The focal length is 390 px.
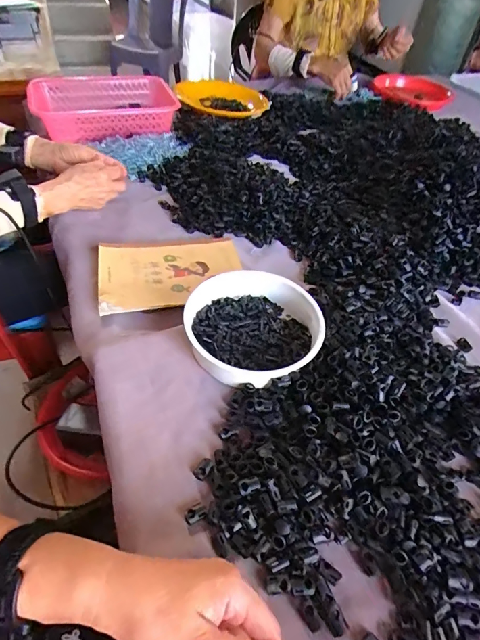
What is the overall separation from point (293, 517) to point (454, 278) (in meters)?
0.450

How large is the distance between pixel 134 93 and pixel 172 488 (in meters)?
0.902

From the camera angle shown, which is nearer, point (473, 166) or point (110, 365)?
point (110, 365)

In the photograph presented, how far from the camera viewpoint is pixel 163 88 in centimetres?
89.7

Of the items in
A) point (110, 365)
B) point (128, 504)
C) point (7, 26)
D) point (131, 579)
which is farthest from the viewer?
point (7, 26)

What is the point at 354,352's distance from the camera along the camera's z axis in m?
0.439

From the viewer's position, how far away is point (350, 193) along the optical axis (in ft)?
2.465

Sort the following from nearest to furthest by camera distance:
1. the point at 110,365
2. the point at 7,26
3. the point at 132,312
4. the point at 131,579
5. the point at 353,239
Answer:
the point at 131,579 → the point at 110,365 → the point at 132,312 → the point at 353,239 → the point at 7,26

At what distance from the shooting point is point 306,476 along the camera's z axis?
0.352 m

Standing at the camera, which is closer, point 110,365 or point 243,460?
point 243,460

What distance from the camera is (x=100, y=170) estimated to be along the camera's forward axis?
63.6 cm

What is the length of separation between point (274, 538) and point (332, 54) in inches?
53.87

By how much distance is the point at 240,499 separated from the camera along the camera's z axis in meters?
0.351

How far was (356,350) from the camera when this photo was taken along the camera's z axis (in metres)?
0.441

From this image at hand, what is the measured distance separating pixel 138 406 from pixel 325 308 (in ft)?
0.844

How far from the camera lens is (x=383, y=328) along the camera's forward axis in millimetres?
479

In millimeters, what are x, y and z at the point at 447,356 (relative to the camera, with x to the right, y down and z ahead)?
(248, 43, 462)

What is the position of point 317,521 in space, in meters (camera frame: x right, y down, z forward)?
(0.069, 0.180, 0.346)

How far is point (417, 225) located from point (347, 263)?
5.57 inches

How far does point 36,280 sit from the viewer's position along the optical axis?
659mm

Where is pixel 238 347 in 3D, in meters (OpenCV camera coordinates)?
(-0.002, 0.033, 0.463)

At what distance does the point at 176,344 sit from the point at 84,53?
100.78 inches
